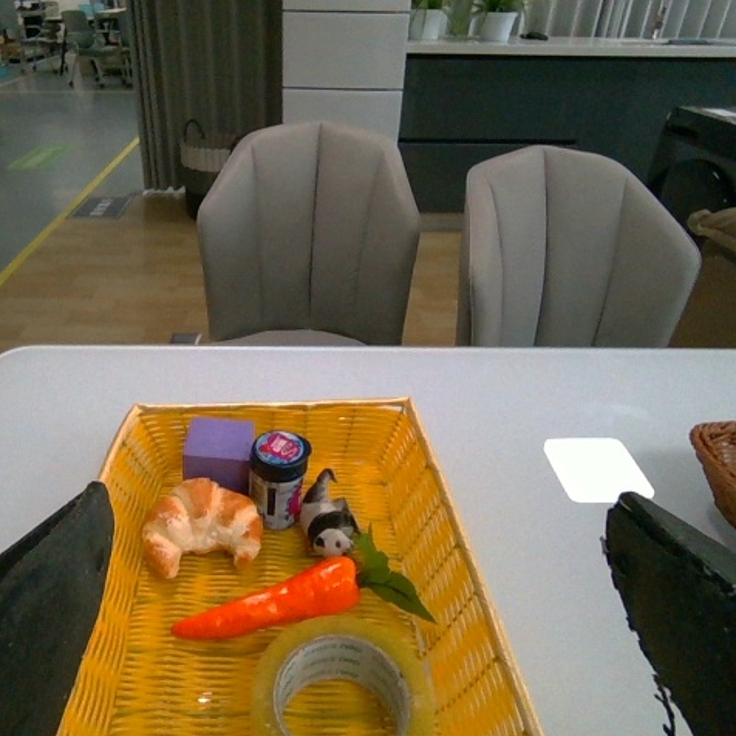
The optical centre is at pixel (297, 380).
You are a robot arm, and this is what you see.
Input: Starting at the gripper's fingertips, how far do you go along each camera axis (x right, y down, z forward) to get to the tape? Answer in centimetres as x, y, z.
Output: (1.1, 15.5, 30.1)
